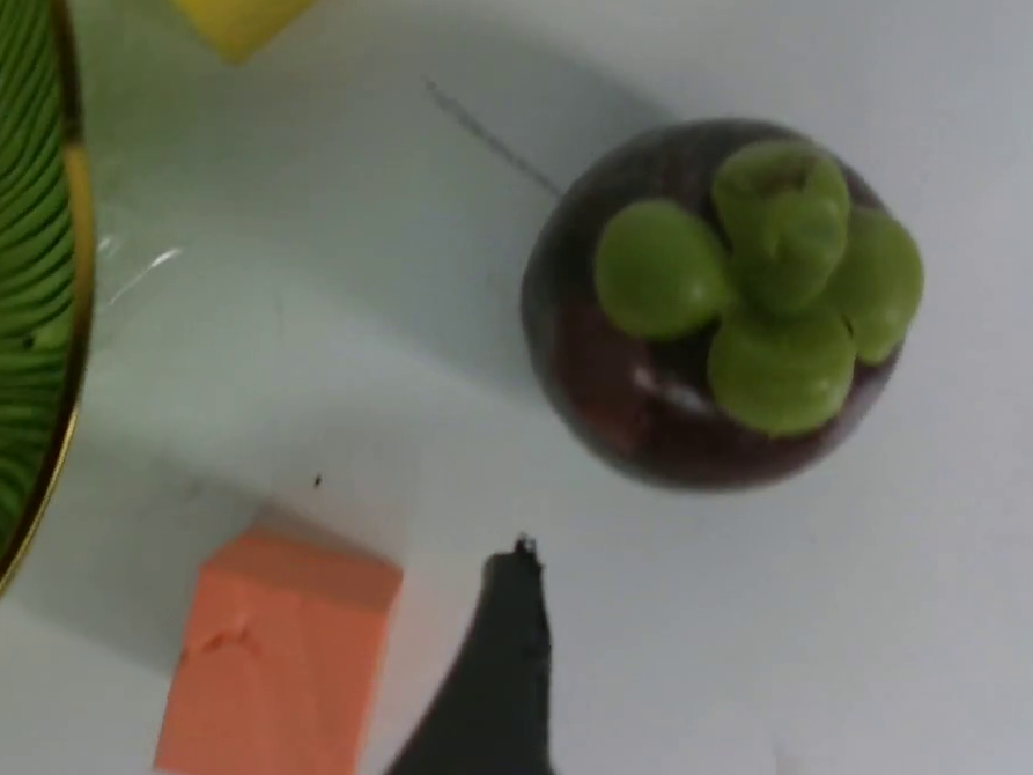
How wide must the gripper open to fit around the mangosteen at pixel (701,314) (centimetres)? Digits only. 6.2
